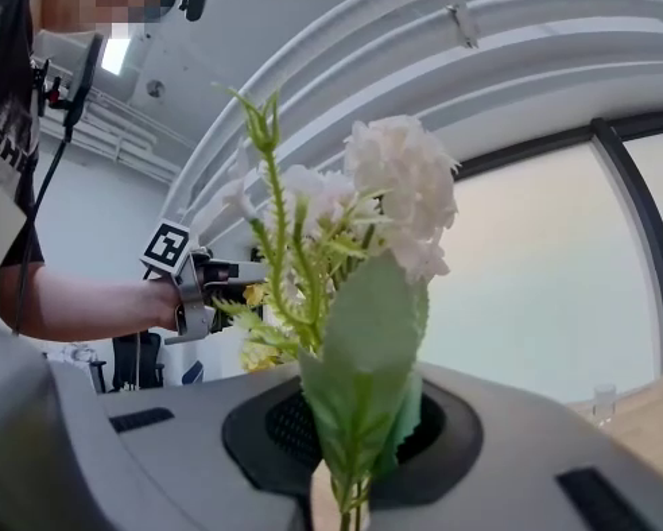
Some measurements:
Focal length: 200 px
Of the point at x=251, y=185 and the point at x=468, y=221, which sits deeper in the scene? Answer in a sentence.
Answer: Of the two, the point at x=251, y=185 and the point at x=468, y=221, the farther is the point at x=251, y=185.
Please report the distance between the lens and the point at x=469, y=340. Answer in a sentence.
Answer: Along the camera's viewing axis, the point at x=469, y=340 is 0.773 m out.
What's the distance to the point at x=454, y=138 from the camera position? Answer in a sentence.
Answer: The camera sees the point at x=454, y=138 at a depth of 0.695 m.
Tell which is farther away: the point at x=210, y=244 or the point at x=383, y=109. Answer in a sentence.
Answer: Between the point at x=210, y=244 and the point at x=383, y=109, the object deeper in the scene is the point at x=210, y=244.
